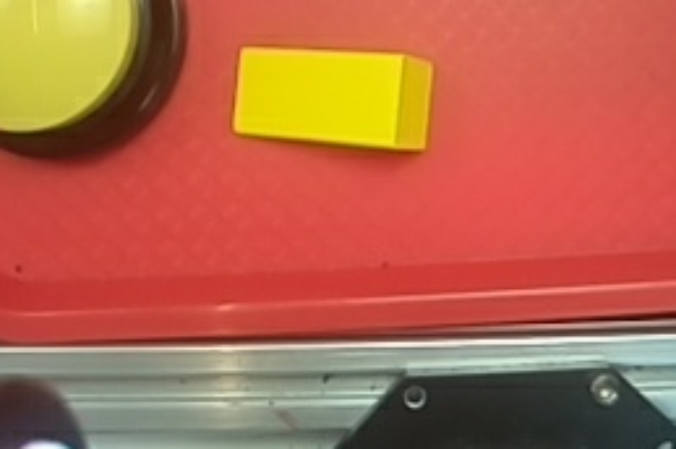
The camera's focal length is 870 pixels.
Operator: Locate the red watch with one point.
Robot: not in frame
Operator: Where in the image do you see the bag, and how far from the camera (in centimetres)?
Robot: not in this picture
Operator: Point to a yellow button, then give the depth in centimetres.
Robot: <32, 22>, 26.4 centimetres
